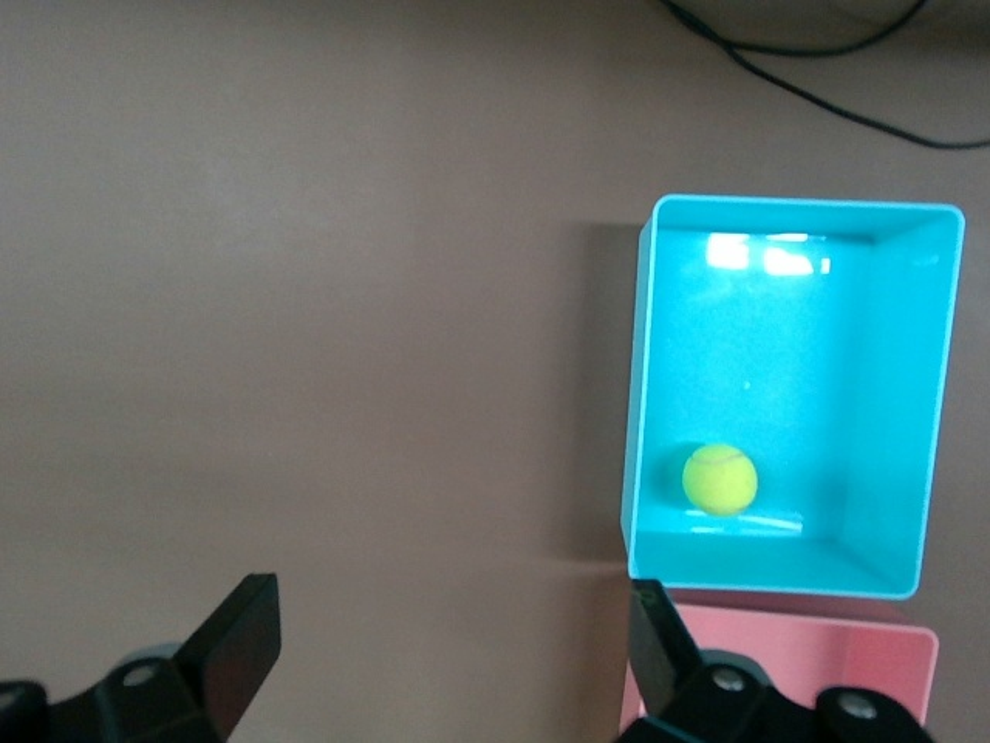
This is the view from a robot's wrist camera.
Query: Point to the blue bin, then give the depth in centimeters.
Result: x=638, y=387, 51.1 cm
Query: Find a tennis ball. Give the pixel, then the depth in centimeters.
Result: x=720, y=479, 53.2 cm
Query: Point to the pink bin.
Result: x=805, y=664
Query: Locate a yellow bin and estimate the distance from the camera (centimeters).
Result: I don't see the yellow bin anywhere in the frame.
